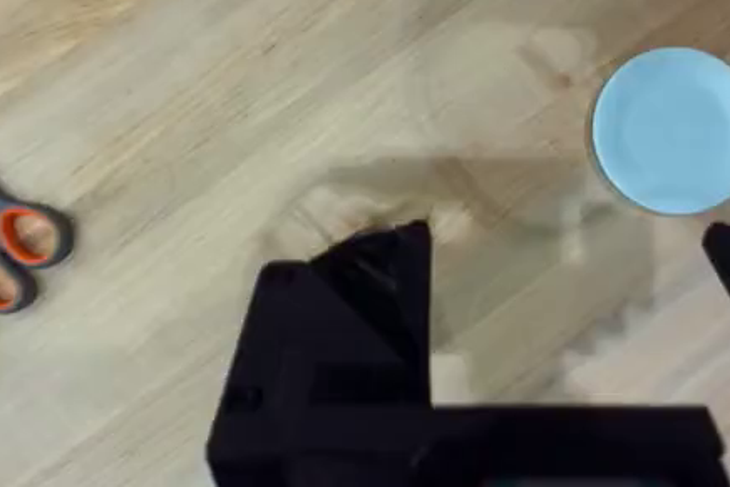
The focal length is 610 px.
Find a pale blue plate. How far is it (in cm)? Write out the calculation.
Location: (675, 119)
Edges: (677, 49), (677, 213)
Apparent size = 213 - 49 = 164 px
Actual size ≈ 11.3 cm
Depth = focal length · actual size / apparent size = 610 · 11.3 / 164 = 42.0 cm
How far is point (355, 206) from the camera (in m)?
0.420
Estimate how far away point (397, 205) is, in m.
0.421
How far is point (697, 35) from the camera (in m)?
0.428
